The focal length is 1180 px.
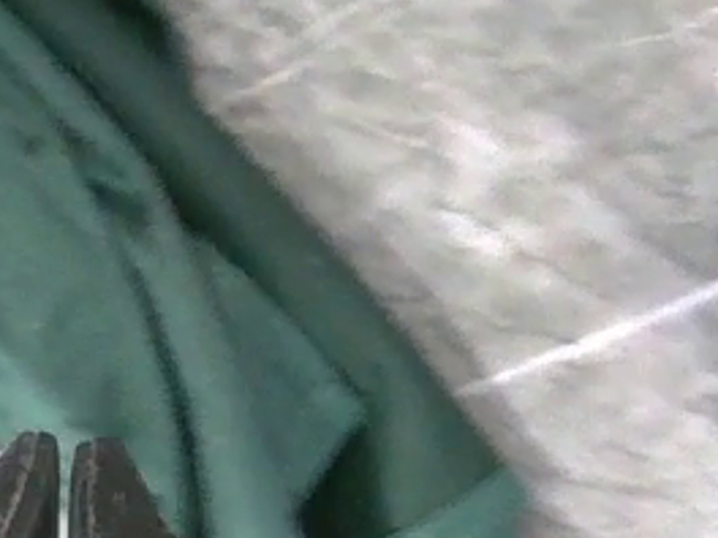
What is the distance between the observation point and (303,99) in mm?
246

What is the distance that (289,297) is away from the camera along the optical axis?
237 millimetres

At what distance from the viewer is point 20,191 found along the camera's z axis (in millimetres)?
246

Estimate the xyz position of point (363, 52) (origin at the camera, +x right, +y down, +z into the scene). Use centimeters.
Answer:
(0.0, -4.3, 24.3)

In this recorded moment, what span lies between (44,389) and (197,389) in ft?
0.13

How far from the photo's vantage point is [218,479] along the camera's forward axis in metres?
0.23

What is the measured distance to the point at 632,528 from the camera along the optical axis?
9.69 inches

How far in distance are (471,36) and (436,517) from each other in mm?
93

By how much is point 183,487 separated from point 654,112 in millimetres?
116

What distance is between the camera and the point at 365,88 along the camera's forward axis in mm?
244

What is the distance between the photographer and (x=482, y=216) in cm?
24.3

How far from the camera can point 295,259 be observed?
0.24 m

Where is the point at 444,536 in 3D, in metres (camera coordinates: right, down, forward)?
(0.016, 0.053, 0.238)

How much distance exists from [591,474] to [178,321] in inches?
3.43

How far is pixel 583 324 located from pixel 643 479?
1.28 inches

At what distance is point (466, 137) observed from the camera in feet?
0.79

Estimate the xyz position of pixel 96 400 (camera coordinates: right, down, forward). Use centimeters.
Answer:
(-5.7, 2.8, 24.8)

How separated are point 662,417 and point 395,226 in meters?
0.06
